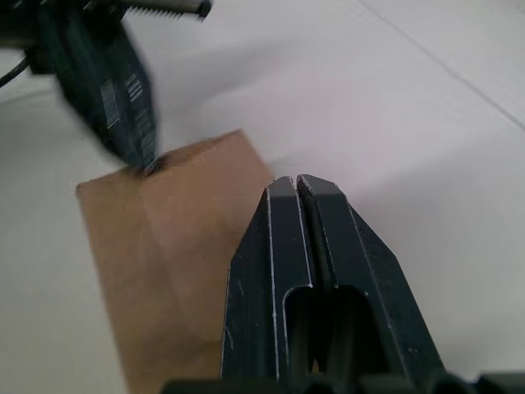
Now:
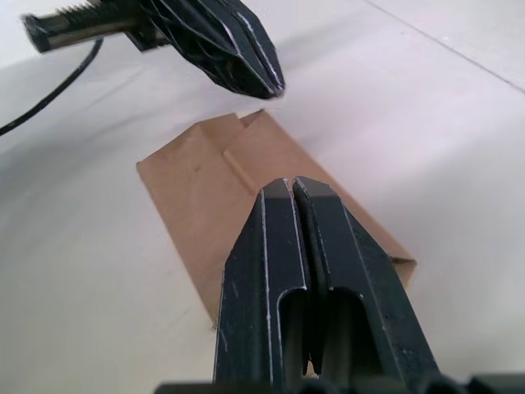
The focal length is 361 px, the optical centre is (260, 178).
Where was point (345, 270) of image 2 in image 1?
on the gripper
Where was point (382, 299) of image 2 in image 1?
on the gripper
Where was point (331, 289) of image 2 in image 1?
on the gripper
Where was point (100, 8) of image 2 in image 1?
moved
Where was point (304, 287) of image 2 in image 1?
on the gripper
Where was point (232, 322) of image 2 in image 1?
on the gripper
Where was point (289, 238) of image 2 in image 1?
on the gripper
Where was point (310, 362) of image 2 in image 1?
on the gripper
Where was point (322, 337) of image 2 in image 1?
on the gripper
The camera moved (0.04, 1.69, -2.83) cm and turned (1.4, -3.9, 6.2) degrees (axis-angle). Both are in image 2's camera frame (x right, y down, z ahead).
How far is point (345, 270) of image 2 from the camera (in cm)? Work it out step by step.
In image 1: it moves with the camera, so can't triangulate
Estimated depth ≈ 6.2 cm
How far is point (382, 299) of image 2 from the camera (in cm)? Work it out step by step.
In image 1: it moves with the camera, so can't triangulate
Estimated depth ≈ 5.9 cm
